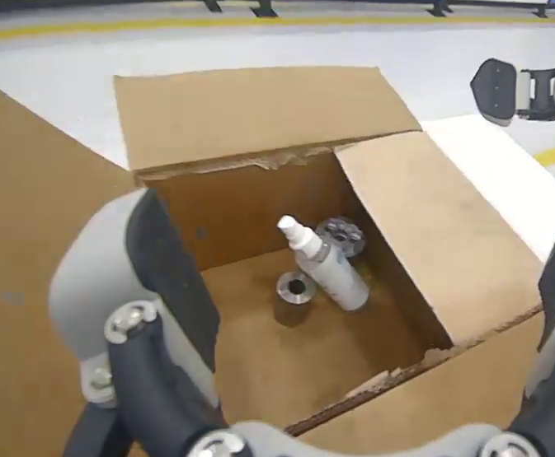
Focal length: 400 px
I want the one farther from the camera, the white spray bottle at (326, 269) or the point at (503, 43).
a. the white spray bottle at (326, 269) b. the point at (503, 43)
b
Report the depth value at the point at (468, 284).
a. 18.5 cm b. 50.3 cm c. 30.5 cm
c
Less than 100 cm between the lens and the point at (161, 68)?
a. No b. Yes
a
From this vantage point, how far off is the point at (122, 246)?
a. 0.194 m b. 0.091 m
b
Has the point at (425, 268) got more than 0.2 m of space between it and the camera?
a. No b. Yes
b
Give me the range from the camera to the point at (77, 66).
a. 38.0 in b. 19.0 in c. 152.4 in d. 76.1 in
d
